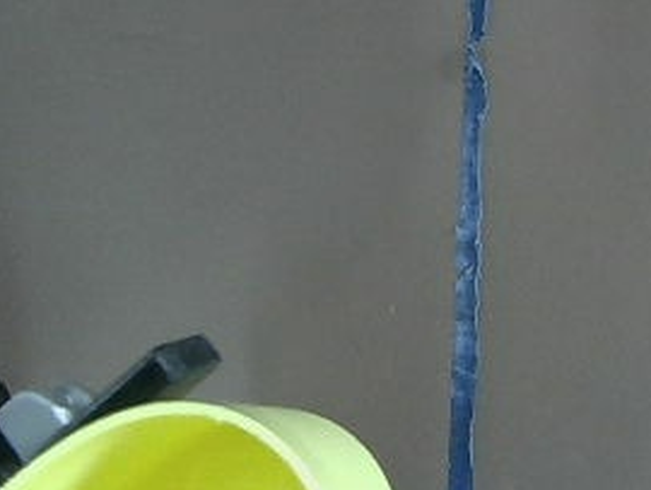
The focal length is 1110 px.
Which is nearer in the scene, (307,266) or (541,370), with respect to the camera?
(541,370)

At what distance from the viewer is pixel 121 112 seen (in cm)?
44.2

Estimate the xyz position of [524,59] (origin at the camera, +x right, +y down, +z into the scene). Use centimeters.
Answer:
(6.5, -6.0, 35.6)

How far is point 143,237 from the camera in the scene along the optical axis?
0.454 meters

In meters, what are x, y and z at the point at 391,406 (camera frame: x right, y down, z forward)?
(0.025, 0.059, 0.420)

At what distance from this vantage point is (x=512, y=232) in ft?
1.234

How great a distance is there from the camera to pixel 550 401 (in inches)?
15.26

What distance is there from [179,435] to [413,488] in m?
0.216

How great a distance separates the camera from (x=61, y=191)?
46.9cm

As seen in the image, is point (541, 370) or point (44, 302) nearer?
point (541, 370)

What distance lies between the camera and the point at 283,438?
0.636 ft

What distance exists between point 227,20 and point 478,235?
0.121 meters

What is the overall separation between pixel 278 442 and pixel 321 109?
0.221m

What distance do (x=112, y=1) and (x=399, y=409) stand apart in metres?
0.189

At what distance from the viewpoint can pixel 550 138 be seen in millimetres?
359

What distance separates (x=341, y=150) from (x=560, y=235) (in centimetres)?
8.4

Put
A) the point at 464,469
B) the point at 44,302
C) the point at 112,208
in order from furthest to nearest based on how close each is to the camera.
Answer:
the point at 44,302 > the point at 112,208 > the point at 464,469

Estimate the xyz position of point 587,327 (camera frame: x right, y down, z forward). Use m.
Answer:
(0.088, 0.027, 0.373)

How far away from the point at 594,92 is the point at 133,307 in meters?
0.215

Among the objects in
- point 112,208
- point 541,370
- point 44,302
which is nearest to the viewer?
point 541,370

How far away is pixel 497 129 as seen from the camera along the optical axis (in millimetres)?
368

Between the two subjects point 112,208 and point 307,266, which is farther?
point 112,208

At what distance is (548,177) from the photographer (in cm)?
36.4
